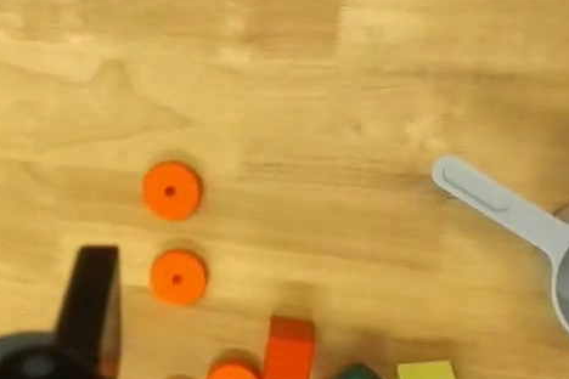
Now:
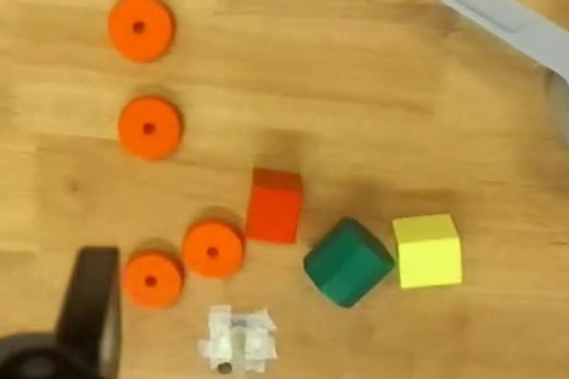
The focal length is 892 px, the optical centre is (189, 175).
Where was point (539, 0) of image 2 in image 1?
[524, 177]
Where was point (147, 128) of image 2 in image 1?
[176, 277]
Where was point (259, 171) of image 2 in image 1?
[276, 318]
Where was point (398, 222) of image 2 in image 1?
[402, 367]
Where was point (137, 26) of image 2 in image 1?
[169, 189]
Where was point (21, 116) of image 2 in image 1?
[63, 263]
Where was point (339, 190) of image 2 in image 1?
[349, 337]
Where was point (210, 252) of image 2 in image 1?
out of view
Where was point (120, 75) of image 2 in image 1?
[153, 231]
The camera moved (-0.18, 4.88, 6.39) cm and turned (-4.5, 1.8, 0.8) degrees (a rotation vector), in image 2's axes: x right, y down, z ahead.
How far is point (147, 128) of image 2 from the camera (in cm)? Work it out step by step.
Same point in image 1: (176, 277)
Lens distortion: small
Without the rotation = (176, 277) rotated by (4.5, -1.8, -0.8) degrees = (149, 207)
Shift in y = 207 − 128 = 79 px
Pixels from centre = 207 − 175 = 32 px
Depth = (focal length × move down − pixels from centre × move ahead) / shift = (892 × 4.88 − 32 × 6.39) / 79 = (4352.96 − 204.48) / 79 = 4148.48 / 79 = 52.5 cm
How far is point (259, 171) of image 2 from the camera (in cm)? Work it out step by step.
Same point in image 1: (276, 318)
Lens distortion: small
Without the rotation = (276, 318) rotated by (4.5, -1.8, -0.8) degrees = (249, 246)
Shift in y = 246 − 171 = 75 px
Pixels from centre = 246 − 175 = 71 px
Depth = (focal length × move down − pixels from centre × move ahead) / shift = (892 × 4.88 − 71 × 6.39) / 75 = (4352.96 − 453.69) / 75 = 3899.27 / 75 = 52.0 cm
